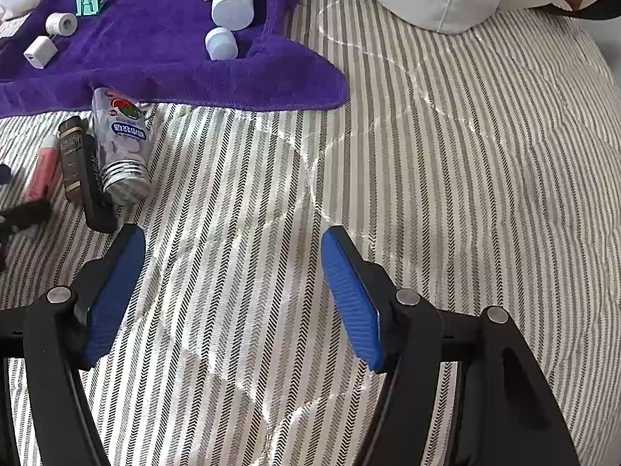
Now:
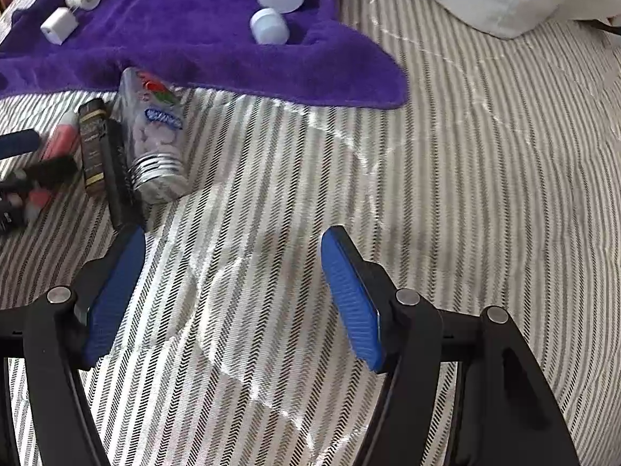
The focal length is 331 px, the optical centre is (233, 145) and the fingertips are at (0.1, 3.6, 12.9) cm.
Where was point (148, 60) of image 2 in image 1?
[117, 81]
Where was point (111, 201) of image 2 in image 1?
[86, 206]
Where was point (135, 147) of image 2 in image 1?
[106, 157]
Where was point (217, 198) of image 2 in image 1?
[176, 197]
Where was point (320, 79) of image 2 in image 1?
[265, 88]
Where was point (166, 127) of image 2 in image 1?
[132, 138]
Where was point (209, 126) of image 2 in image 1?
[170, 135]
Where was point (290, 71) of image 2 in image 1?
[238, 82]
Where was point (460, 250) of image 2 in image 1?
[400, 233]
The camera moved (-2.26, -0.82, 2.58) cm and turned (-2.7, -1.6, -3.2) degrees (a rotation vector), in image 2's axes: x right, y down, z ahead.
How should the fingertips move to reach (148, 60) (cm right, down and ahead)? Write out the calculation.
Match in image 1: (117, 81)
Lens distortion: too large to triangulate
Depth by eye: about 20.3 cm
Right of the camera: about -5.5 cm
Down from the camera: about -5.5 cm
From the fingertips = (right, down, depth) - fingertips = (-5.5, -5.5, 20.3) - (0.1, 3.6, 12.9) = (-5.6, -9.1, 7.4) cm
Between the fingers? no
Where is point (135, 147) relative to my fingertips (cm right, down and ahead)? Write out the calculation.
Match in image 1: (106, 157)
Lens distortion: too large to triangulate
Depth by eye: about 17.3 cm
Right of the camera: about -5.3 cm
Down from the camera: about 0.1 cm
From the fingertips = (right, down, depth) - fingertips = (-5.3, 0.1, 17.3) - (0.1, 3.6, 12.9) = (-5.4, -3.5, 4.4) cm
Between the fingers? no
